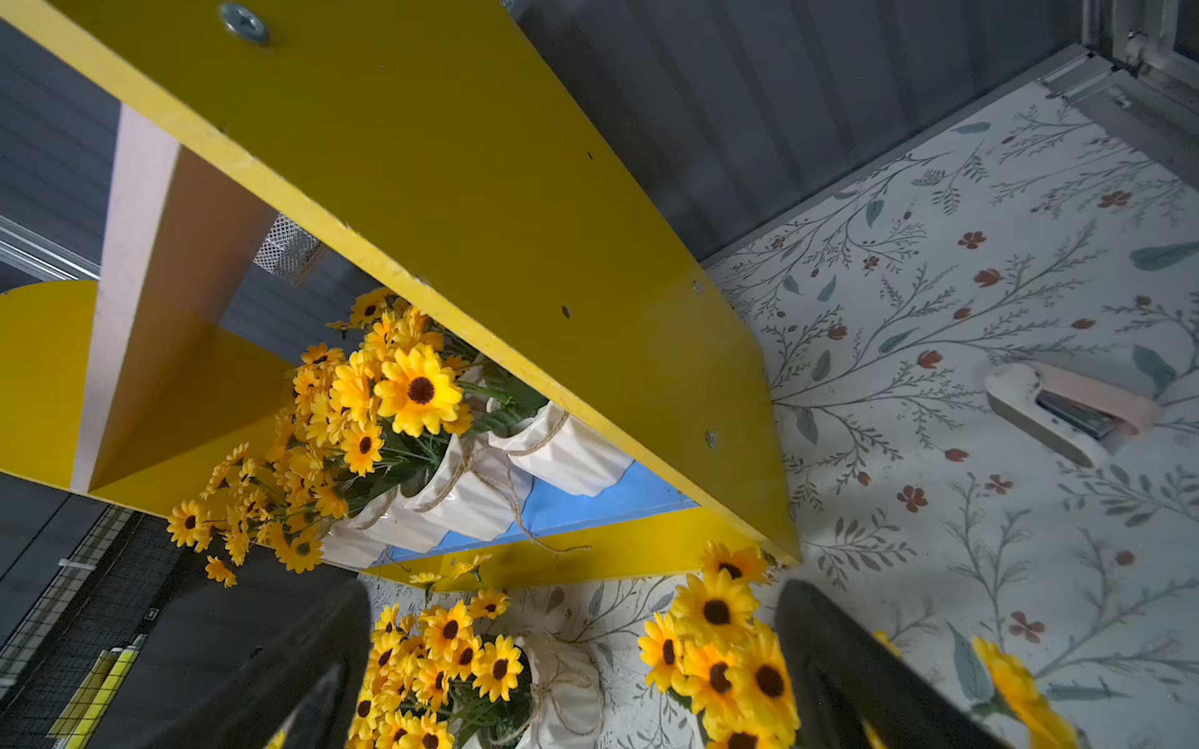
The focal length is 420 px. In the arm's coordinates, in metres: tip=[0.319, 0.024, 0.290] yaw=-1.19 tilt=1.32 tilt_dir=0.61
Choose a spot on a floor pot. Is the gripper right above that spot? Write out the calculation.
Floor pot: pixel (564, 687)
Where the gripper would land: (896, 735)
Offset right in the image ≈ -0.214 m
Offset up in the image ≈ 0.034 m
Image right, in the arm's axes = (cos(yaw), sin(yaw)) = (cos(-1.19), sin(-1.19)) = (0.372, -0.928)
Image up, in the arm's axes = (-sin(yaw), cos(yaw)) = (0.928, 0.372)
Move = offset right * image right + offset up * image up = -0.214 * (0.372, -0.928) + 0.034 * (0.928, 0.372) = (-0.048, 0.211) m
Goal = tip + move = (0.319, 0.024) + (-0.048, 0.211) = (0.271, 0.235) m
Distance to move = sqrt((-0.048)^2 + 0.211^2) = 0.216 m
Lined up (within 0.02 m)? 0.216 >= 0.02, so no
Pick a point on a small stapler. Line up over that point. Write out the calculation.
Small stapler: pixel (1070, 414)
Where the gripper would land: (896, 735)
Offset right in the image ≈ 0.155 m
Offset up in the image ≈ 0.123 m
Image right, in the arm's axes = (cos(yaw), sin(yaw)) = (cos(-1.19), sin(-1.19)) = (0.372, -0.928)
Image up, in the arm's axes = (-sin(yaw), cos(yaw)) = (0.928, 0.372)
Move = offset right * image right + offset up * image up = 0.155 * (0.372, -0.928) + 0.123 * (0.928, 0.372) = (0.172, -0.098) m
Goal = tip + move = (0.319, 0.024) + (0.172, -0.098) = (0.491, -0.074) m
Distance to move = sqrt(0.172^2 + (-0.098)^2) = 0.198 m
Already lined up (within 0.02 m)? 0.198 >= 0.02, so no
